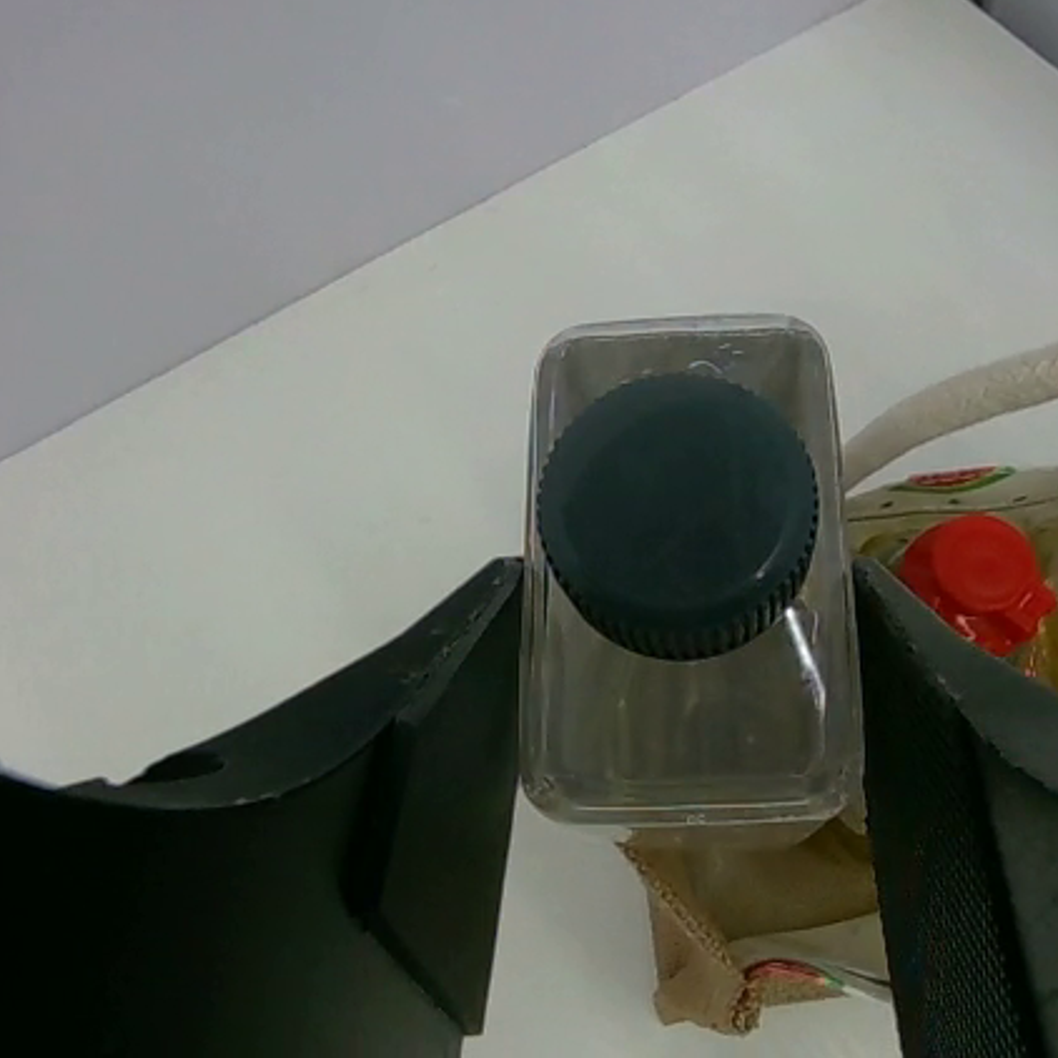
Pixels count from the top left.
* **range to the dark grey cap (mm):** 120
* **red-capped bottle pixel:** column 974, row 577
